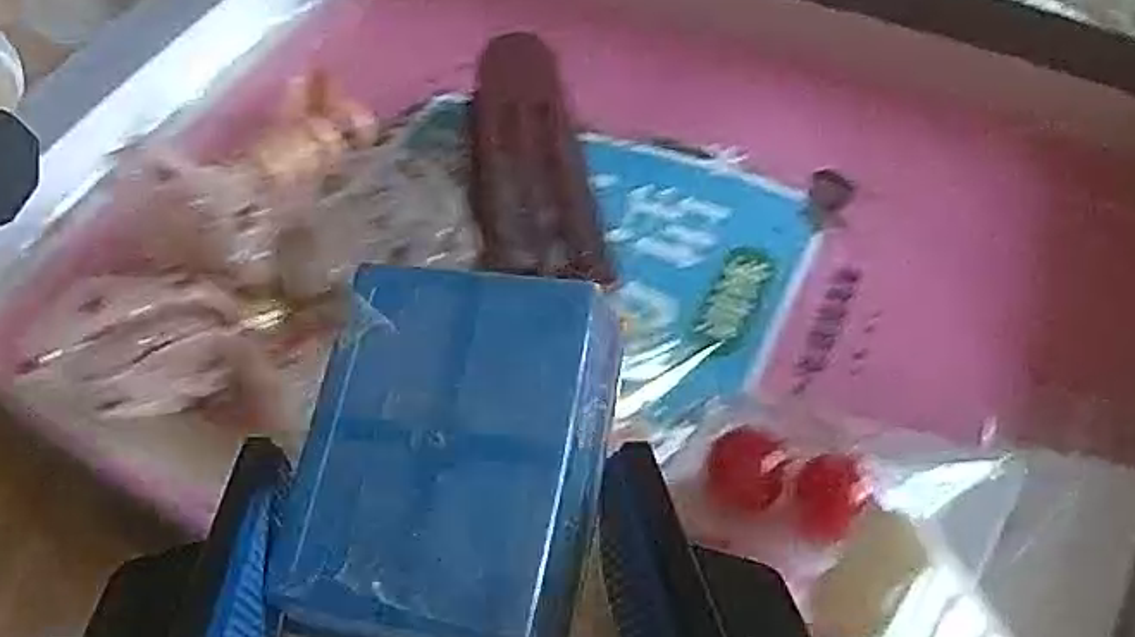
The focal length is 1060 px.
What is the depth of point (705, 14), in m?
0.32
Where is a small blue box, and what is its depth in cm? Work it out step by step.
Location: (440, 507)
Endpoints: (308, 435), (594, 492)
Span in the image = √((594 - 308)² + (492 - 435)²) = 292 px
Real span ≈ 3.1 cm
Distance = focal length × real span / span in the image = 1060 × 3.1 / 292 = 11.3 cm
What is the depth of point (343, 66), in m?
0.34
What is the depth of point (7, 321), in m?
0.27
